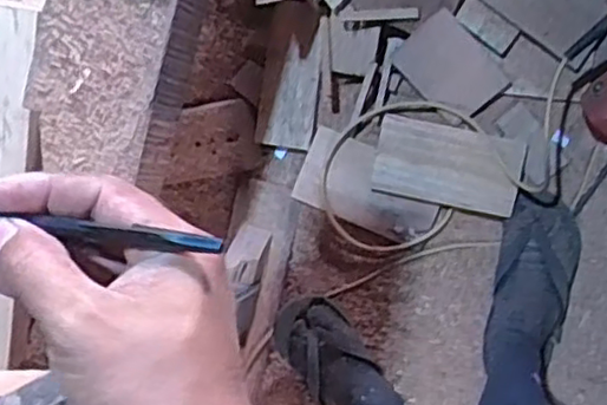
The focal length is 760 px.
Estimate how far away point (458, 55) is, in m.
1.032
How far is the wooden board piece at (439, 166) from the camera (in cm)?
106.4
